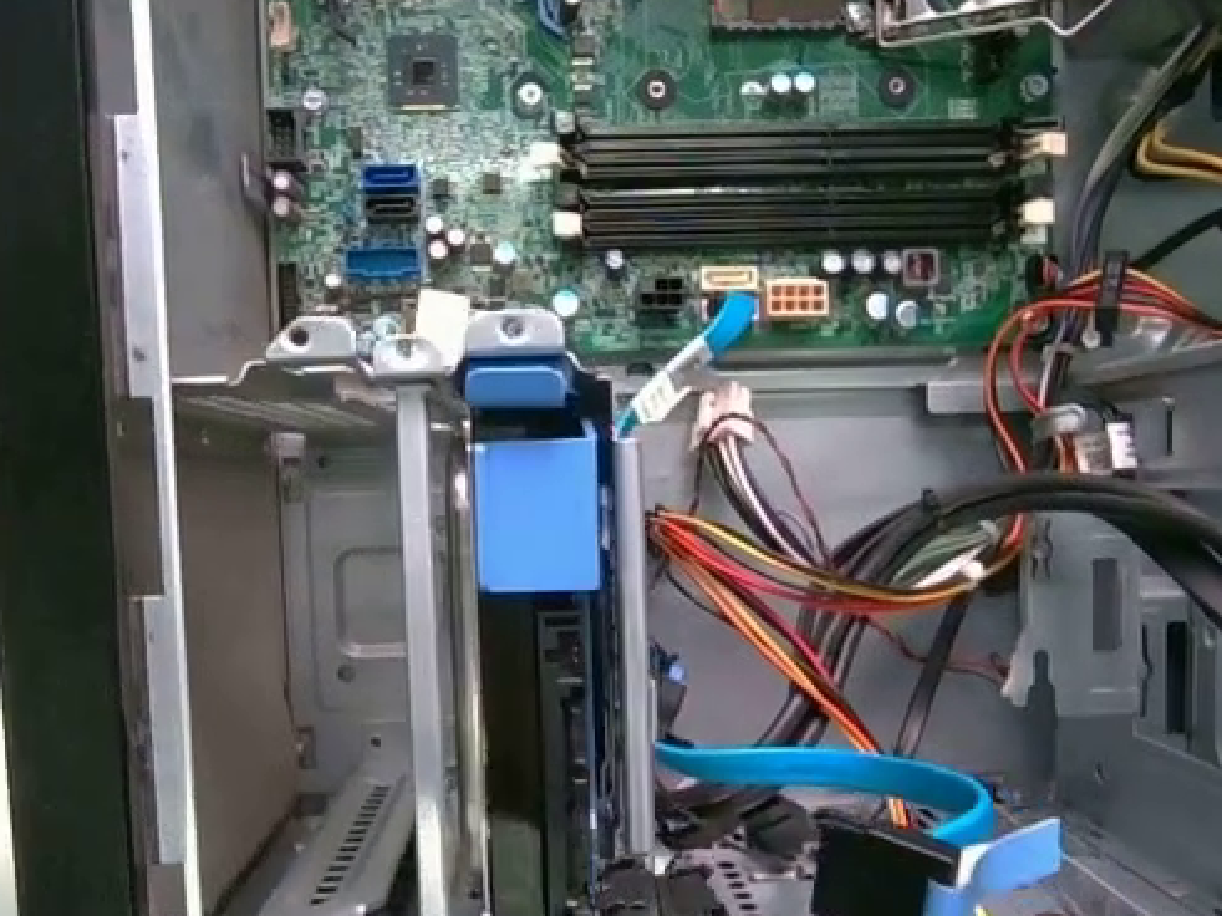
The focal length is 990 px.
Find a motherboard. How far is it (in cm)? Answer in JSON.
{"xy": [615, 130], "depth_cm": 29.8}
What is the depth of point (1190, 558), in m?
0.22
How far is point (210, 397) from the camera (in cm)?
18.9
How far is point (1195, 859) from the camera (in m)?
0.26
